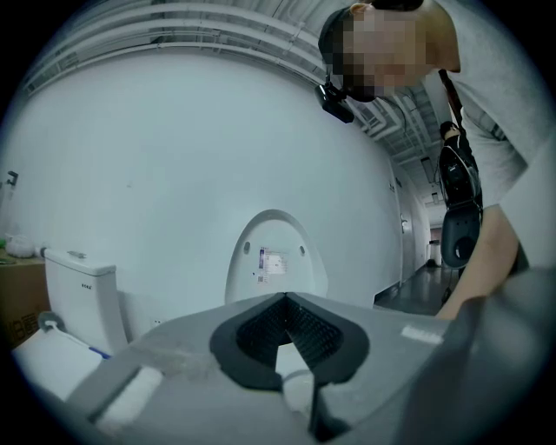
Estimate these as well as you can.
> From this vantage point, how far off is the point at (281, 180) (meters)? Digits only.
0.691
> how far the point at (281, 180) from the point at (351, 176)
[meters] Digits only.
0.722
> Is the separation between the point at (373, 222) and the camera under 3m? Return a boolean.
True
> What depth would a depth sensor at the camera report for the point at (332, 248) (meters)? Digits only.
0.787
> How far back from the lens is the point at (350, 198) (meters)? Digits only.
0.958
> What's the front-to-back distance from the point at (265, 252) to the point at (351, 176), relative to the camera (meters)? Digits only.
0.485
